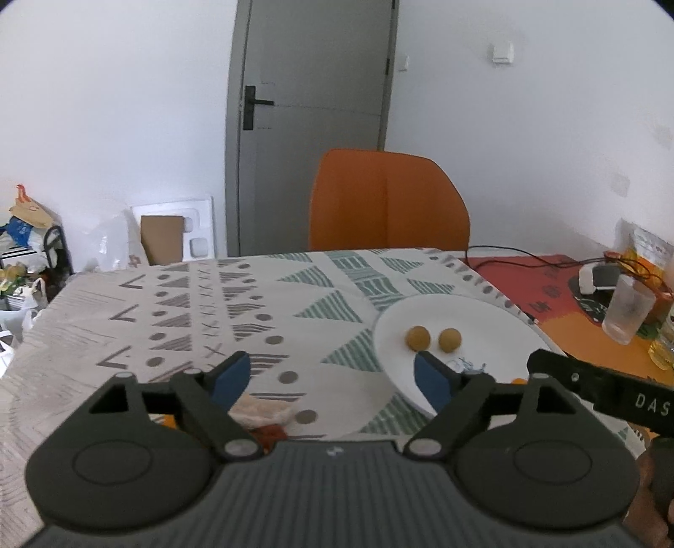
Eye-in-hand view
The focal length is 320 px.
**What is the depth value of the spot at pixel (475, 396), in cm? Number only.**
8.0

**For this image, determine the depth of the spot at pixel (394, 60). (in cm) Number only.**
142.7

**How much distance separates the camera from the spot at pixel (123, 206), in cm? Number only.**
134.8

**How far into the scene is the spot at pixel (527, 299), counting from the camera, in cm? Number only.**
46.9

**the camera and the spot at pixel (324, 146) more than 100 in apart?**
No

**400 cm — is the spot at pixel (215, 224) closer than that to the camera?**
Yes

